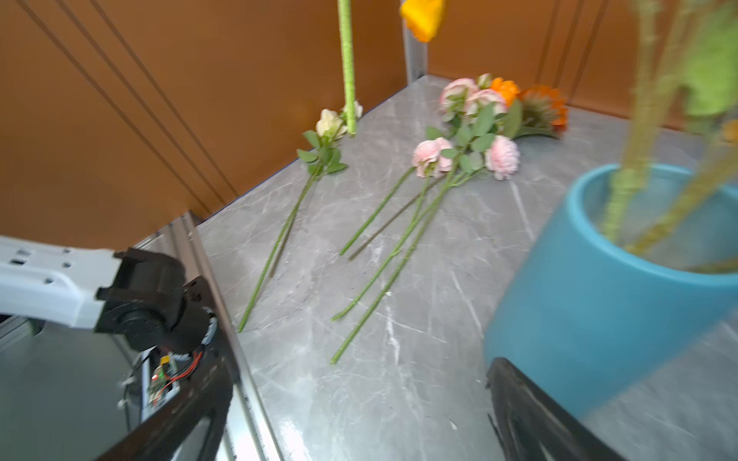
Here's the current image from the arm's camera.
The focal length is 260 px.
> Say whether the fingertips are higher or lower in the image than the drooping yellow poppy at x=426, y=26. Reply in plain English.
The fingertips are lower in the image.
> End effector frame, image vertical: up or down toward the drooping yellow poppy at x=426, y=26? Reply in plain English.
Direction: up.
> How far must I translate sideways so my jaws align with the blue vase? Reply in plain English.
It comes to 119 mm to the right.
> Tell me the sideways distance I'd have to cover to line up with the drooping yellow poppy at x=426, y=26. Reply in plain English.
66 mm to the right, approximately.
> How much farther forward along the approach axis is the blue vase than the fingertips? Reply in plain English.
Estimated 32 mm.
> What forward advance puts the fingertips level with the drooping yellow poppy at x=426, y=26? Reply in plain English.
Still 229 mm.
